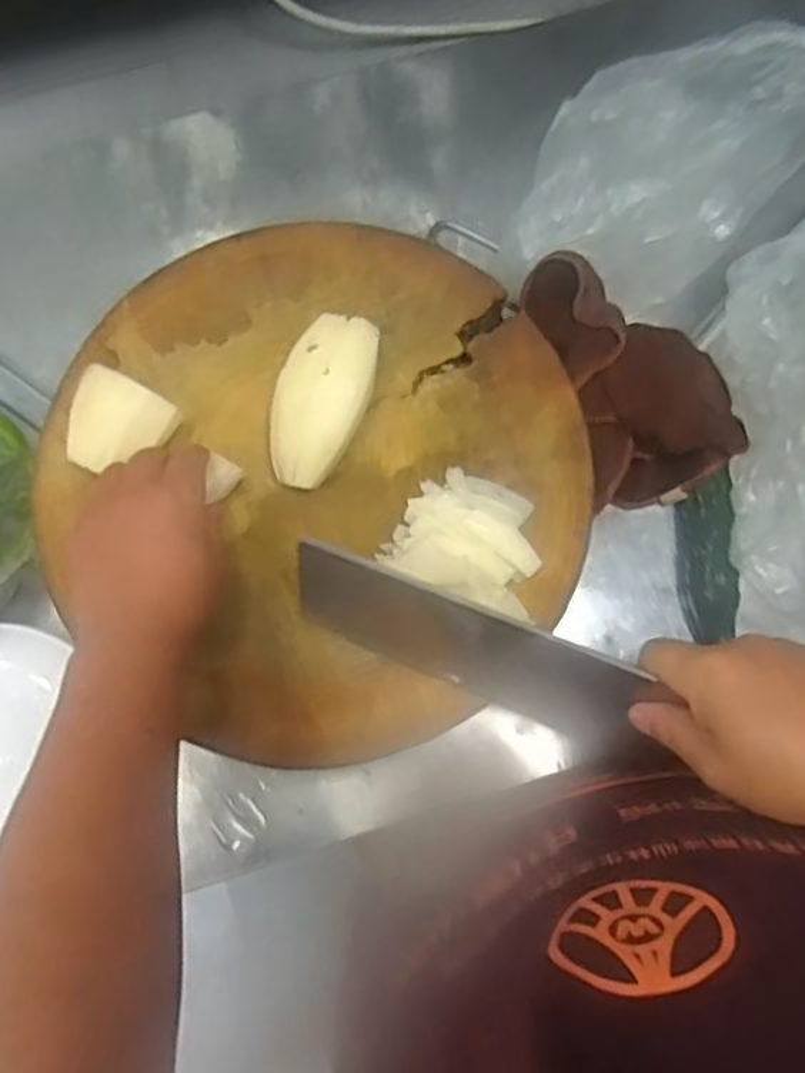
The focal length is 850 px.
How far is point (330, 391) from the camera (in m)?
0.529
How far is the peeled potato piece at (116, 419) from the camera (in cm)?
54.7
